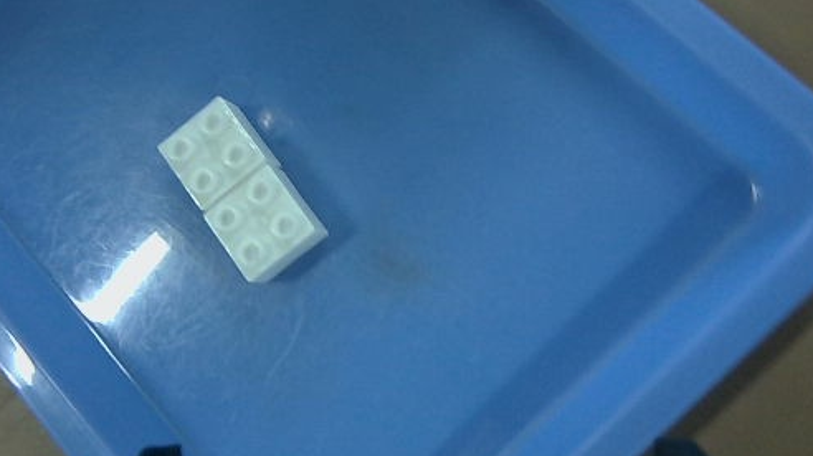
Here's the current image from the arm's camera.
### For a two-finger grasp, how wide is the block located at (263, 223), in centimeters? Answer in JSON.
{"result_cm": 3.4}

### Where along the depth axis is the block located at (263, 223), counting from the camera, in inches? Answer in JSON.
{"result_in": 11.1}

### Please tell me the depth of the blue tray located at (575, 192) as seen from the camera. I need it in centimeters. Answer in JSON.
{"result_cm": 27.8}

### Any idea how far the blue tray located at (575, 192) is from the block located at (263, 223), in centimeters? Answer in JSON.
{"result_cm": 11.5}

